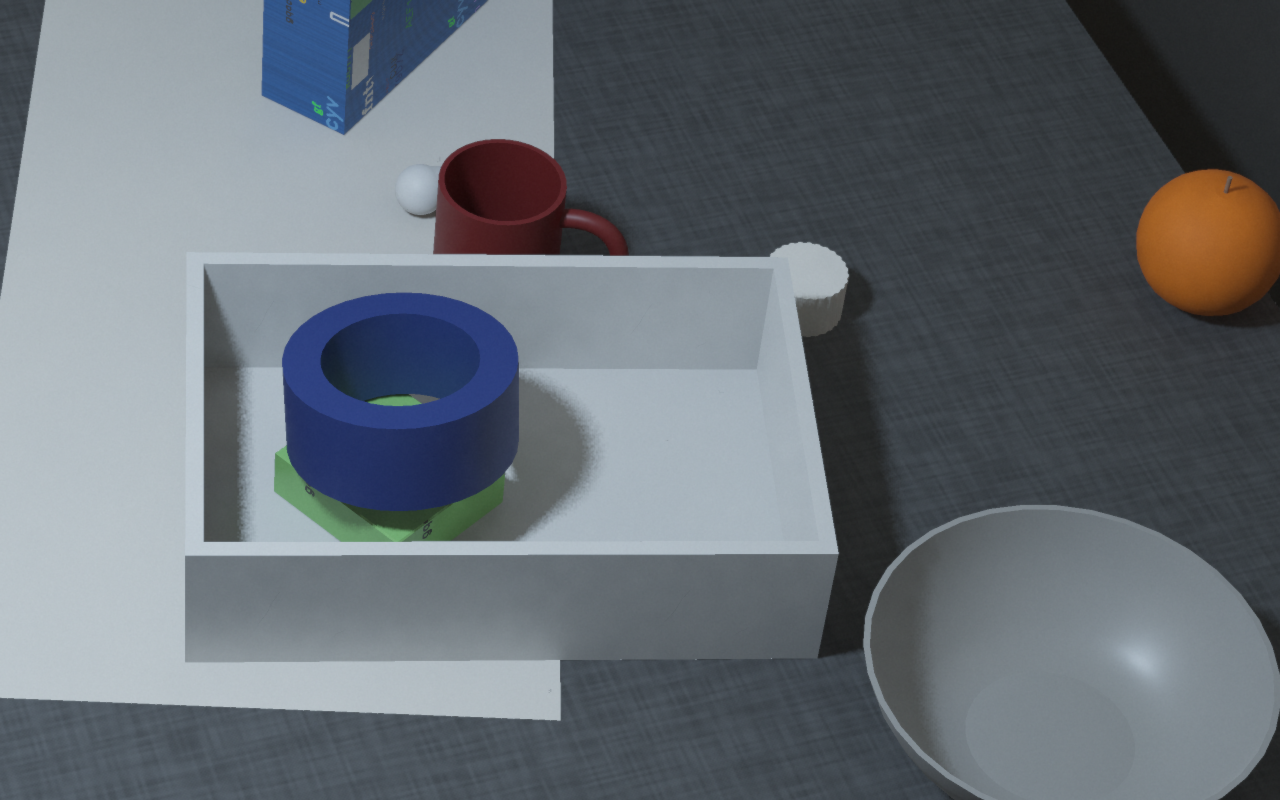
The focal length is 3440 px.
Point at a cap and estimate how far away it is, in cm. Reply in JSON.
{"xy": [816, 285], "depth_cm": 179.1}
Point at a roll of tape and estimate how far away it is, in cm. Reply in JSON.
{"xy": [409, 438], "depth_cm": 159.7}
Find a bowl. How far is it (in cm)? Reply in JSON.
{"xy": [1069, 661], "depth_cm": 165.4}
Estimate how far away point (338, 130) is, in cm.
187.8
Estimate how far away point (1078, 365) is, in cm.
180.7
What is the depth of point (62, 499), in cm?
167.3
